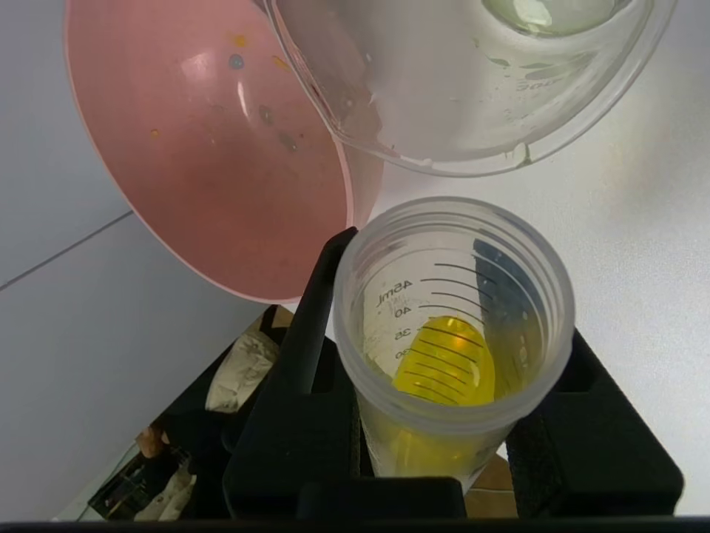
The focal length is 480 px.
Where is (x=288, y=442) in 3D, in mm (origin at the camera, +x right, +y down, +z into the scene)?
(-10, 26, 71)

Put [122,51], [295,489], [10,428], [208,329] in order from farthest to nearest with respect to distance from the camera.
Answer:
[208,329], [10,428], [122,51], [295,489]

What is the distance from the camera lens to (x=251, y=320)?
2.706 ft

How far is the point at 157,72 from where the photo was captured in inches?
9.16

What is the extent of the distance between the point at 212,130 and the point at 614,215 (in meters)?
0.205

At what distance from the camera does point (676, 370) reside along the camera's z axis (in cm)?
22.6

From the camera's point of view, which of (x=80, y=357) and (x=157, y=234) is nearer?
(x=157, y=234)

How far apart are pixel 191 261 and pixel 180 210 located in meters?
0.029

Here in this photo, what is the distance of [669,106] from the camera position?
16.7 cm

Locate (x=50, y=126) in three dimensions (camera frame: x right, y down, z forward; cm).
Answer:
(-18.2, -8.4, 29.3)

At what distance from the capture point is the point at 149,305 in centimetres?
50.8

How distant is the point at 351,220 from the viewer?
0.169 meters

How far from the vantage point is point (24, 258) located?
0.335 m

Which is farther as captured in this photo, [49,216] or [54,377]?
[54,377]

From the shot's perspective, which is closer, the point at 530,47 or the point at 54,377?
the point at 530,47

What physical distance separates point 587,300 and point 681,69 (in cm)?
11.2

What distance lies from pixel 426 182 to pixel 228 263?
11.1 centimetres

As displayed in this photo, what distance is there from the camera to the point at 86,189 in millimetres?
348

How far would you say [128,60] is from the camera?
8.70 inches

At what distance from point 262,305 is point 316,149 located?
24.52 inches

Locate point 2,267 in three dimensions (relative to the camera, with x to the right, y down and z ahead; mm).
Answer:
(-230, 1, 323)

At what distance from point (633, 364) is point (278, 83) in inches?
9.05

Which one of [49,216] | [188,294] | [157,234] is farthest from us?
[188,294]
